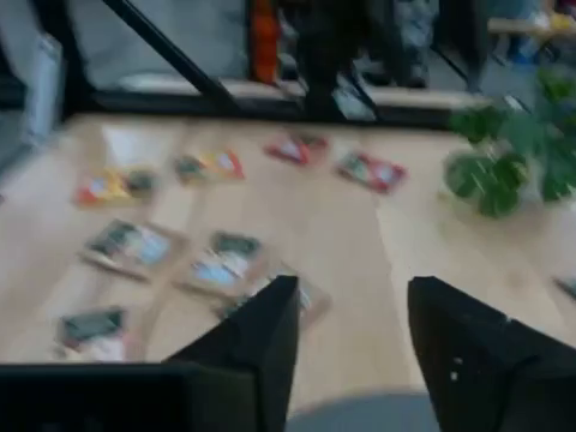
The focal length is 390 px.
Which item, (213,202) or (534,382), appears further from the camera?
(213,202)

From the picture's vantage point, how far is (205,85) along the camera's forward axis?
57.8 cm

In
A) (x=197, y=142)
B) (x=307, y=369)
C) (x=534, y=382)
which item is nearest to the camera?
(x=534, y=382)

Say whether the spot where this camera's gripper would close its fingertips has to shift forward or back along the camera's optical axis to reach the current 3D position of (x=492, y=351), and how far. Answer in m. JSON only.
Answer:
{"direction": "back", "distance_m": 0.047}

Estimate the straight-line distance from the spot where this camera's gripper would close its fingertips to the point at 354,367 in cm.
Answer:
18.5

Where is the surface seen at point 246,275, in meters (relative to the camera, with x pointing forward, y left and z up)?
(0.334, 0.035, -0.051)

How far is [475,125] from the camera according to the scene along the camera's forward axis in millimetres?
422

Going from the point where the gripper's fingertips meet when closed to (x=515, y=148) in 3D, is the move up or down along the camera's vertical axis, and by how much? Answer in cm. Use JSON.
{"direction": "up", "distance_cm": 8.7}

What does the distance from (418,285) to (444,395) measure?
2.6cm

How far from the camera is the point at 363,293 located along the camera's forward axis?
1.061ft

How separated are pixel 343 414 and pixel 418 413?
0.157 ft

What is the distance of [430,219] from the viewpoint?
1.343 feet

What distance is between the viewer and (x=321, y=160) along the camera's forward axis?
506 millimetres

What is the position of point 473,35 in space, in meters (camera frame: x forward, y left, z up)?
(0.240, -0.119, 0.116)

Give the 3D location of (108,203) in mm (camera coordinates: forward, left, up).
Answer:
(419, 187, 13)

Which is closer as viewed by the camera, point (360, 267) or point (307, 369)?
point (307, 369)

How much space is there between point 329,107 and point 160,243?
1.112 feet

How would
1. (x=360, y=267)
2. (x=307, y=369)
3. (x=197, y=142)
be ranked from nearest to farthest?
(x=307, y=369), (x=360, y=267), (x=197, y=142)

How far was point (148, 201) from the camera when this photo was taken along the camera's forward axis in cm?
42.4

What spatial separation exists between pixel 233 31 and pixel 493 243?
2.520 m

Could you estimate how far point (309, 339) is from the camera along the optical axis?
287 millimetres

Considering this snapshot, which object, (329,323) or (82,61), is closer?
(329,323)

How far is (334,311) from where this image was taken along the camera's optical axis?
0.308 metres

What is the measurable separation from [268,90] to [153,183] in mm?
294

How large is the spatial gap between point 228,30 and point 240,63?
213 mm

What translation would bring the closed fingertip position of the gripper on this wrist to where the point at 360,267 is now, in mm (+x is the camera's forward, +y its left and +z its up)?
(241, -48, -27)

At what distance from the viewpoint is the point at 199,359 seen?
60mm
